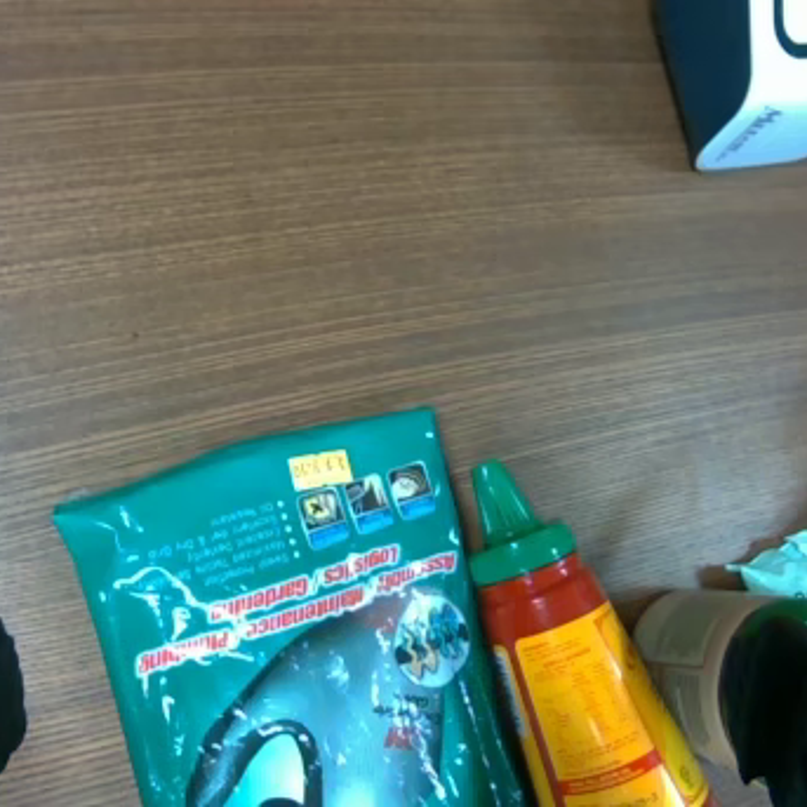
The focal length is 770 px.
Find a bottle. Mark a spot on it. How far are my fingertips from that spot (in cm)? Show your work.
Where the fingertips would meet: pixel (378, 656), depth ≈ 9.5 cm
Bottle: pixel (610, 758), depth ≈ 25.3 cm
Ahead = object depth − fingertip depth = 25.3 − 9.5 = 15.8 cm
Right of the fingertips ≈ 7.6 cm
Down from the fingertips ≈ 9.1 cm
Straight-line distance = √(ahead² + right² + down²) = √(15.8² + 7.6² + 9.1²) = 19.8 cm
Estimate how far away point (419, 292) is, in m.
0.321
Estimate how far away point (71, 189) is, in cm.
28.7
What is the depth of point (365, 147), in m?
0.326
